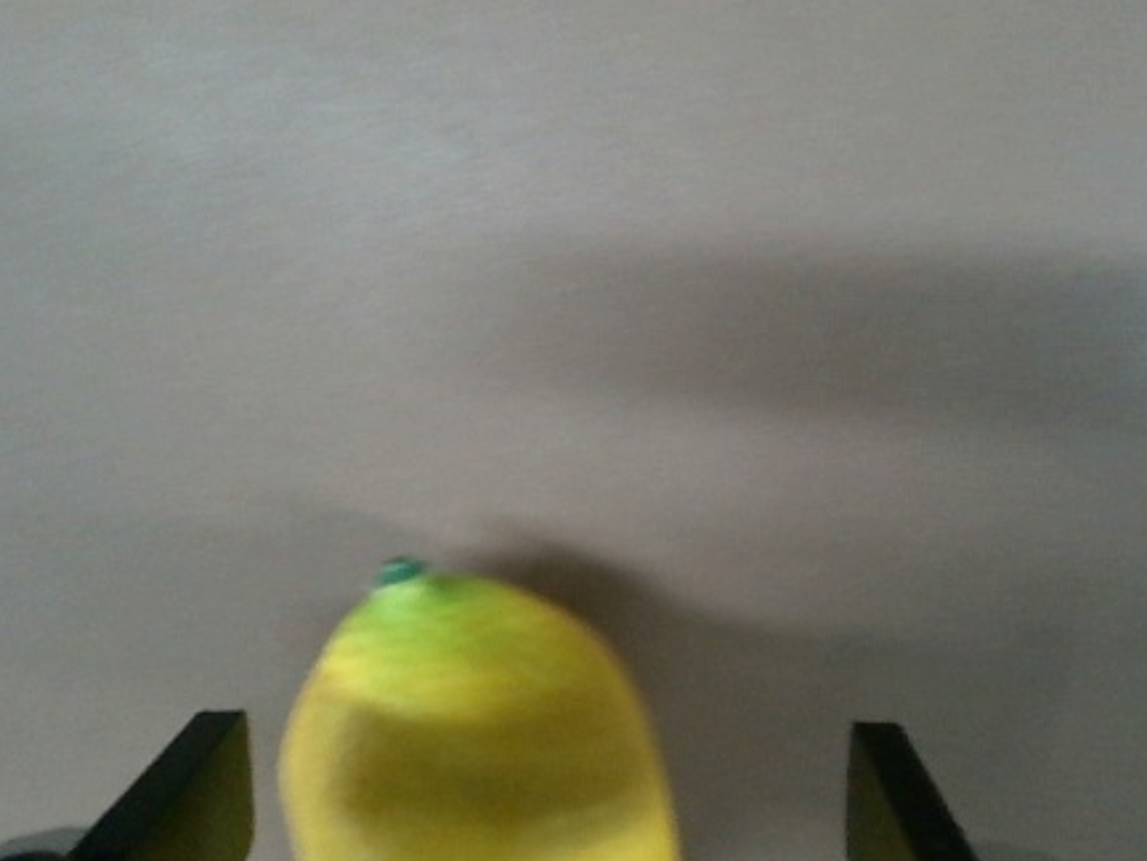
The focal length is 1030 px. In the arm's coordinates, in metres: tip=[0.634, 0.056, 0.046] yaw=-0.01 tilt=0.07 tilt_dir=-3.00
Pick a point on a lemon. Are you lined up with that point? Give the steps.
Lemon: at (479, 790)
Spot straight below the gripper: (551, 772)
Error right in the picture ≈ -0.009 m
Error up in the picture ≈ 0.005 m
Picture right, in the arm's axes = (cos(yaw), sin(yaw)) = (cos(-0.01), sin(-0.01)) = (1.000, -0.010)
Picture up, in the arm's axes = (-sin(yaw), cos(yaw)) = (0.010, 1.000)
Move = error right * picture right + error up * picture up = -0.009 * (1.000, -0.010) + 0.005 * (0.010, 1.000) = (-0.009, 0.005) m
Goal = tip + move = (0.634, 0.056) + (-0.009, 0.005) = (0.625, 0.061) m
Length of the move = sqrt((-0.009)^2 + 0.005^2) = 0.010 m
Lined up (within 0.02 m)? 0.010 < 0.02, so yes
